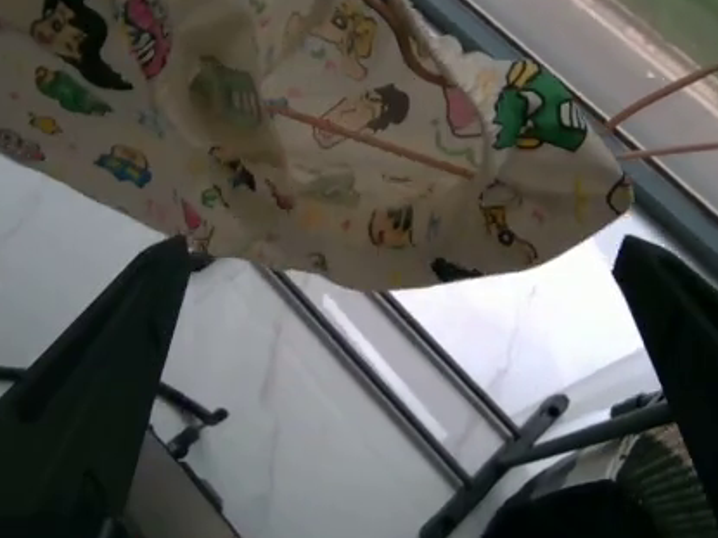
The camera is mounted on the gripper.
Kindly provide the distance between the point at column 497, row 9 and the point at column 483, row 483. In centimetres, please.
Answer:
119.3 centimetres
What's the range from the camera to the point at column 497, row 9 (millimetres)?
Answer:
1504 millimetres
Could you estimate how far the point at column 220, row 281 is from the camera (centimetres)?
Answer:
121.1 centimetres
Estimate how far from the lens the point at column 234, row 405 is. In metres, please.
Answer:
1.108 metres
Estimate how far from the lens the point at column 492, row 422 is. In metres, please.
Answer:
1.154 metres
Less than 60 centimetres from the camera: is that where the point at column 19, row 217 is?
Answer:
no
